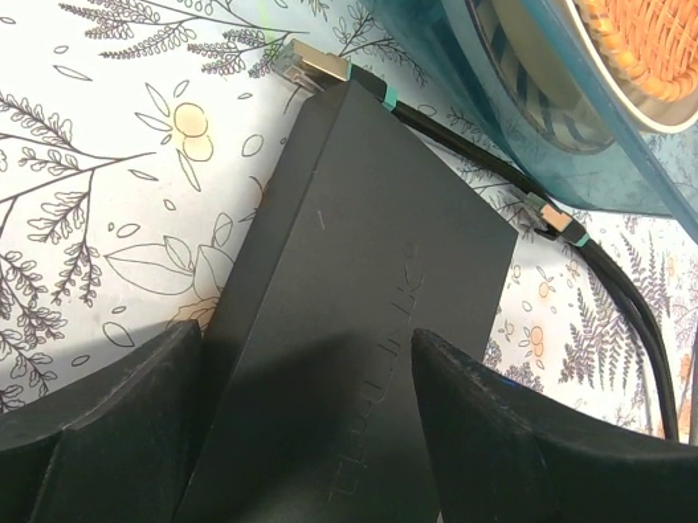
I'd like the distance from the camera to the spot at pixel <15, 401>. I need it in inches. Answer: 4.7 in from the camera.
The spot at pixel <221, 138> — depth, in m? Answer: The camera is 0.157 m from the spot at pixel <221, 138>.
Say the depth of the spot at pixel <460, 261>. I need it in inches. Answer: It's 7.5 in away.
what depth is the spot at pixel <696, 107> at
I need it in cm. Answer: Its depth is about 24.8 cm.
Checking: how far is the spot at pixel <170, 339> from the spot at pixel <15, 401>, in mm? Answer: Looks like 41 mm.
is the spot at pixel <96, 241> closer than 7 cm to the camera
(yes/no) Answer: No.
